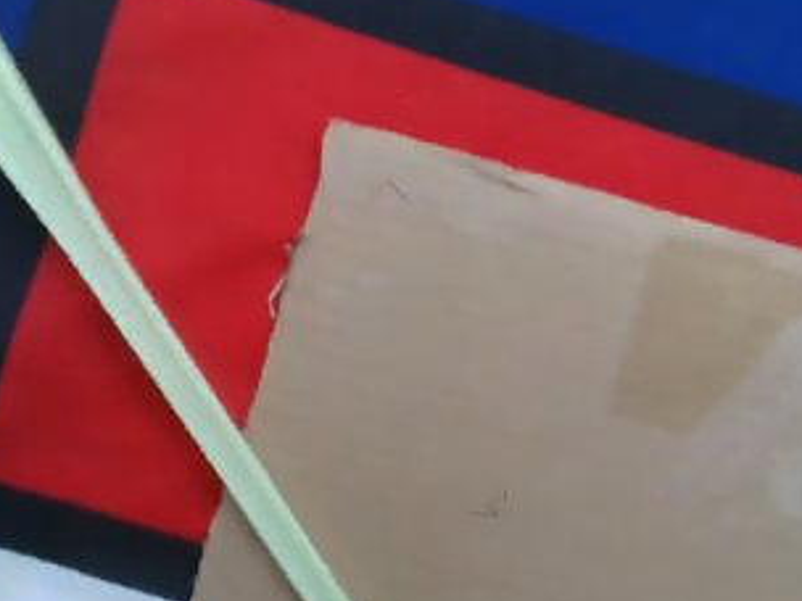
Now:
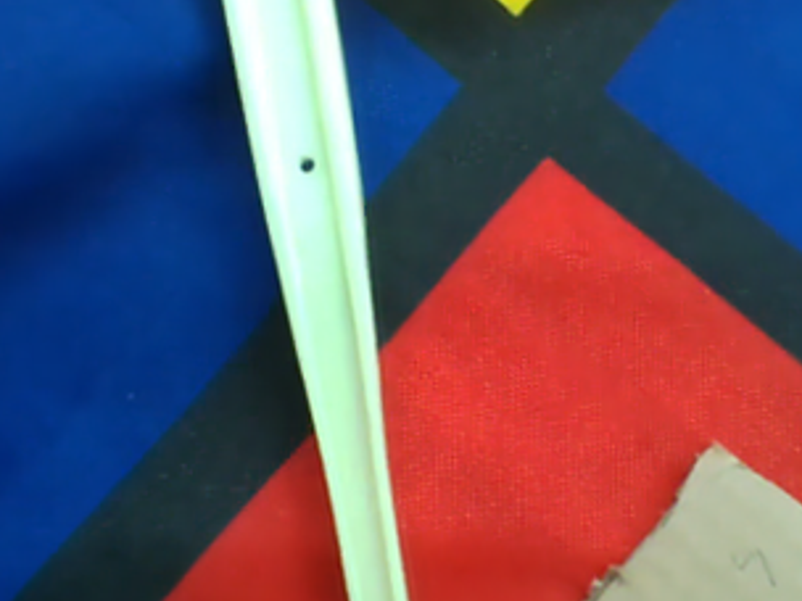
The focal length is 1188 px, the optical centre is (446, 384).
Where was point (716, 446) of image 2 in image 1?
[333, 120]
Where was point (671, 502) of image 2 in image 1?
[318, 171]
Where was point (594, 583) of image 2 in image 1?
[287, 247]
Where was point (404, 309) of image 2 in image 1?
[79, 111]
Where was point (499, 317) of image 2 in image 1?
[147, 90]
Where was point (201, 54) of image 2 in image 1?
out of view
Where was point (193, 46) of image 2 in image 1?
out of view
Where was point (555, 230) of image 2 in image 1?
[160, 11]
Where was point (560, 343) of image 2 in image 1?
[197, 91]
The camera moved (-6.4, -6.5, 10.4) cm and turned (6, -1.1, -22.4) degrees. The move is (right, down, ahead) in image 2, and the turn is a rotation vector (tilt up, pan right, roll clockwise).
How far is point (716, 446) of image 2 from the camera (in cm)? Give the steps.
Same point in image 1: (333, 120)
Lens distortion: small
With the camera's turn undone = (333, 120) rotated by (-6, 1.1, 22.4) degrees = (441, 227)
Shift in x = 441 - 716 = -275 px
Pixels from centre = 441 - 446 = -5 px
Depth = (focal length · move right - pixels from centre · move ahead) / shift = (1188 · (-6.4) - (-5) · 10.4) / (-275) = (-7603.2 - (-52)) / (-275) = -7551.2 / (-275) = 27.5 cm
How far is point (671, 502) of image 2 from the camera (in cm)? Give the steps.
Same point in image 1: (318, 171)
Lens distortion: small
With the camera's turn undone = (318, 171) rotated by (-6, 1.1, 22.4) degrees = (408, 267)
Shift in x = 408 - 671 = -263 px
Pixels from centre = 408 - 446 = -38 px
Depth = (focal length · move right - pixels from centre · move ahead) / shift = (1188 · (-6.4) - (-38) · 10.4) / (-263) = (-7603.2 - (-395.2)) / (-263) = -7208 / (-263) = 27.4 cm
